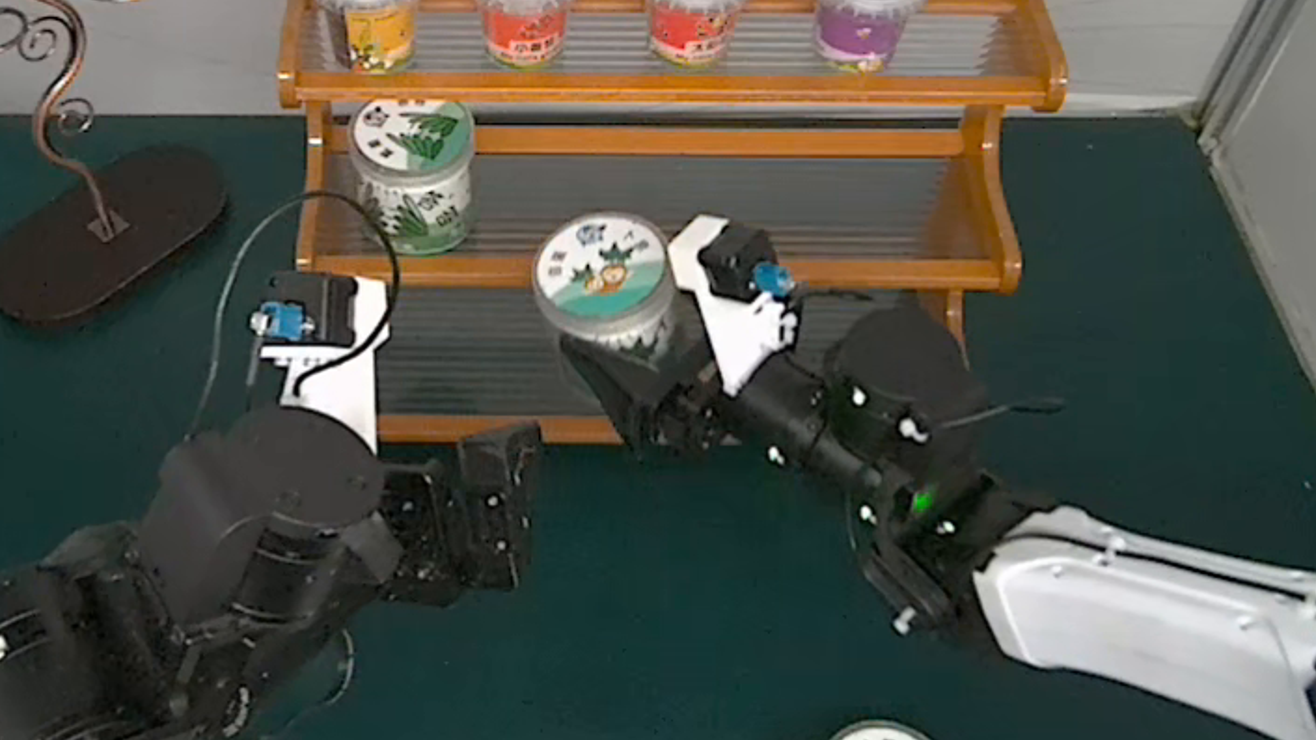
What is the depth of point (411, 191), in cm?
90.3
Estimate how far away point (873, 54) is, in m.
0.854
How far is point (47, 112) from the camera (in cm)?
101.7
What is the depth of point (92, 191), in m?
1.114
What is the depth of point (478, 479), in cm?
58.0
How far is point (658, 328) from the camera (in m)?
0.798
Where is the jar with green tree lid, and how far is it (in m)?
(414, 153), 0.895 m
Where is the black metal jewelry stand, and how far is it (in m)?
(142, 205), 1.156 m
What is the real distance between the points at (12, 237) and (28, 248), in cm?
1.6
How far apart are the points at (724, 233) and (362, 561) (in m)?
0.306
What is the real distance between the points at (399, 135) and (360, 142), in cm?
2.7
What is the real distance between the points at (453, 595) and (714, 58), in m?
0.427
